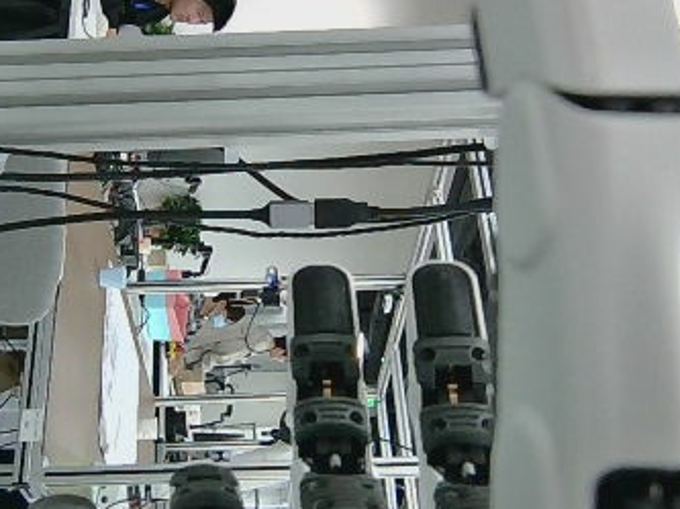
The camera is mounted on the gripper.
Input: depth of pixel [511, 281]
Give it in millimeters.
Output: 84 millimeters
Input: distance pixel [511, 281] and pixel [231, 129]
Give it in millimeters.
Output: 446 millimeters
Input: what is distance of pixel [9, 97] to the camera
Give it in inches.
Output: 19.9 inches
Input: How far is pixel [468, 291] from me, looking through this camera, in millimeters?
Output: 231 millimeters
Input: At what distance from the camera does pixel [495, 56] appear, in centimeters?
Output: 9.1 centimeters
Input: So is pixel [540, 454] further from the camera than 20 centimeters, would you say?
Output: No
